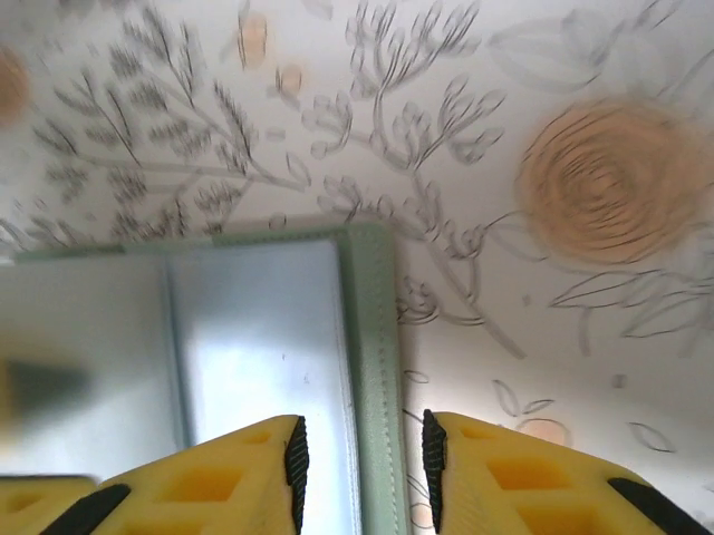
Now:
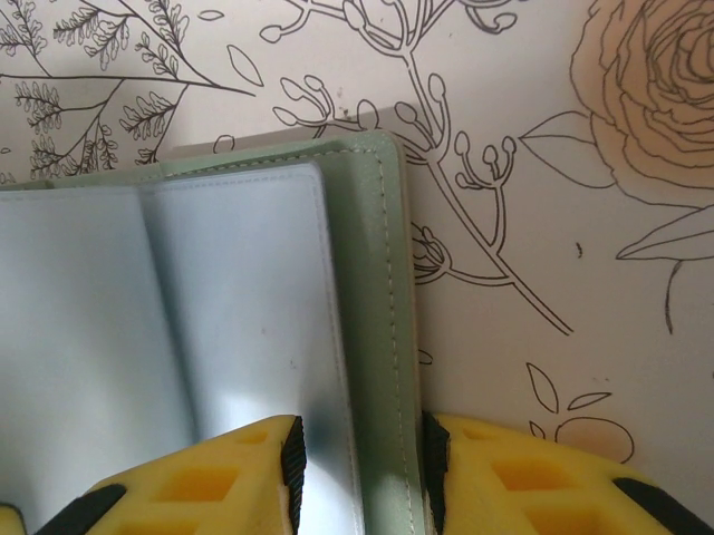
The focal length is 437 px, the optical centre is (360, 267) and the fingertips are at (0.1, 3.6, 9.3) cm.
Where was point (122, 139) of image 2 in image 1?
[194, 214]
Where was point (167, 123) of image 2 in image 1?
[233, 204]
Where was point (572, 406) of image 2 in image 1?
[527, 410]
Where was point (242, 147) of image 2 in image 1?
[290, 224]
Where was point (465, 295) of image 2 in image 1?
[450, 332]
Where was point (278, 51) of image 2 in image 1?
[323, 160]
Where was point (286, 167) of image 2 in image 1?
[309, 242]
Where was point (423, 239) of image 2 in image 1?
[421, 292]
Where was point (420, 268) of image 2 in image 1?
[418, 312]
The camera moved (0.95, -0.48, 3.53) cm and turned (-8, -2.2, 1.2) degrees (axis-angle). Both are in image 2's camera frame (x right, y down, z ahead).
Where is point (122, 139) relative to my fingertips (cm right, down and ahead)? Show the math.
Same point in image 1: (194, 214)
Lens distortion: small
With the camera's turn undone = (194, 214) rotated by (8, 2.2, -1.2) degrees = (207, 155)
Shift in x = 207 - 122 = 85 px
Pixels from centre = 207 - 360 = -153 px
Depth = (focal length × move right - pixels from centre × move ahead) / shift = (437 × 0.95 - (-153) × 3.53) / 85 = (415.15 - (-540.09)) / 85 = 955.24 / 85 = 11.2 cm
Right of the camera = (x - centre x) × depth / focal length = (122 - 360) × 11.2 / 437 = -6.1 cm
Down from the camera = (y - centre y) × depth / focal length = (139 - 267) × 11.2 / 437 = -3.3 cm
From the fingertips = (right, down, depth) - fingertips = (-6.1, -3.3, 11.2) - (0.1, 3.6, 9.3) = (-6.2, -6.9, 1.9) cm
If I closed now, would that point be between the fingertips? no
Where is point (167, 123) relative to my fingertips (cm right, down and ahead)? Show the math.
Same point in image 1: (233, 204)
Lens distortion: small
With the camera's turn undone = (233, 204) rotated by (8, 2.2, -1.2) degrees = (246, 144)
Shift in x = 246 - 167 = 79 px
Pixels from centre = 246 - 360 = -114 px
Depth = (focal length × move right - pixels from centre × move ahead) / shift = (437 × 0.95 - (-114) × 3.53) / 79 = (415.15 - (-402.42)) / 79 = 817.57 / 79 = 10.3 cm
Right of the camera = (x - centre x) × depth / focal length = (167 - 360) × 10.3 / 437 = -4.5 cm
Down from the camera = (y - centre y) × depth / focal length = (123 - 267) × 10.3 / 437 = -3.4 cm
From the fingertips = (right, down, depth) - fingertips = (-4.5, -3.4, 10.3) - (0.1, 3.6, 9.3) = (-4.6, -7.0, 1.0) cm
If I closed now, would that point be between the fingertips? no
